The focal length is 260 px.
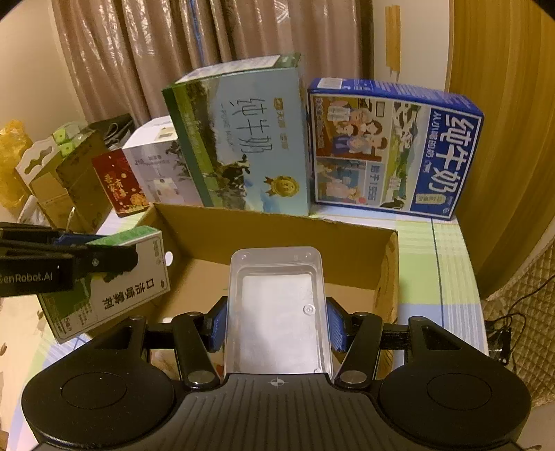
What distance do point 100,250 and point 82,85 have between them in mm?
1867

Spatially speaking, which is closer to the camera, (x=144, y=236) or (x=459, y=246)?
(x=144, y=236)

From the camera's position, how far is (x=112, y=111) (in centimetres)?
132.7

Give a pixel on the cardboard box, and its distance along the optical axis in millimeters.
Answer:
(277, 229), 314 millimeters

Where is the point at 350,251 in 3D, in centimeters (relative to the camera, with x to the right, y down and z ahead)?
(8.9, 1.4, 30.5)

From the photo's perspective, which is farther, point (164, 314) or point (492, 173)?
point (492, 173)

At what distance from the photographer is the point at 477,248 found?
0.59 meters

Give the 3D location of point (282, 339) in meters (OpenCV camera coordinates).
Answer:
(0.003, 0.045, 0.111)

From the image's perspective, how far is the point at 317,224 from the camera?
0.29 meters

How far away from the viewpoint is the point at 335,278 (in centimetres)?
35.8

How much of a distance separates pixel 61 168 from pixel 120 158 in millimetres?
701

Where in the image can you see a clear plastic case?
(277, 308)

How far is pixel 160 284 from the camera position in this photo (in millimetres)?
203

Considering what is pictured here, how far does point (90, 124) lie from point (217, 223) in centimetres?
177.2

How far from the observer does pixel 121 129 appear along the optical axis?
116.6 cm

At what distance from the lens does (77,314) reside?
129mm

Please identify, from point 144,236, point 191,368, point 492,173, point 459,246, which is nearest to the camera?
point 191,368

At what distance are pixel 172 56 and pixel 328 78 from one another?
1.14 m

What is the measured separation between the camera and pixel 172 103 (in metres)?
0.33
